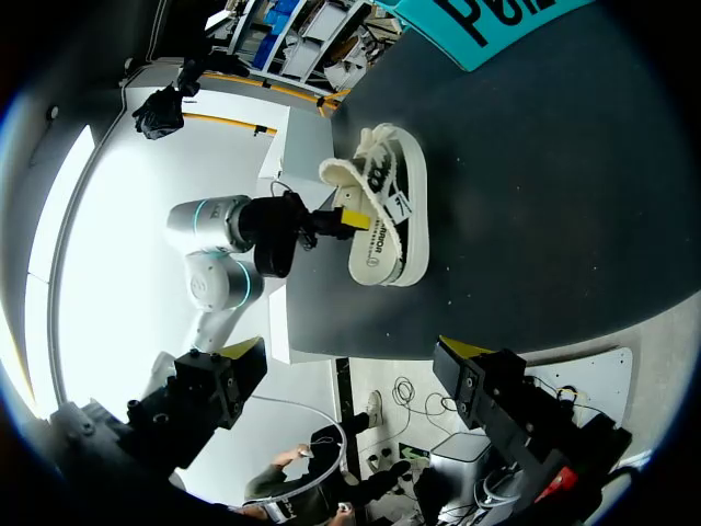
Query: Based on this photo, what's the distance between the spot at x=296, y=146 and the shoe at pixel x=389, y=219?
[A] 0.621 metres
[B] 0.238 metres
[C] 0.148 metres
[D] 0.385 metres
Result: D
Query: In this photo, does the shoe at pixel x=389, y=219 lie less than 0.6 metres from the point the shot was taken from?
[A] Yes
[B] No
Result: A
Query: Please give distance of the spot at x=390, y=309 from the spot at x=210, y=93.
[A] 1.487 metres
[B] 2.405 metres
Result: B
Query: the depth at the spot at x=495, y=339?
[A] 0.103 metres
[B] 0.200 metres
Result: B
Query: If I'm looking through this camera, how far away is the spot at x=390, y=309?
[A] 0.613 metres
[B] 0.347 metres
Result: B
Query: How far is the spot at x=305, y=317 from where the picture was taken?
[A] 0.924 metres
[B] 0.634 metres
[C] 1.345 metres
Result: B
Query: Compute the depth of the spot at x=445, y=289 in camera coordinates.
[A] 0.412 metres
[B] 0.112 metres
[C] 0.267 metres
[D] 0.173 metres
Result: C
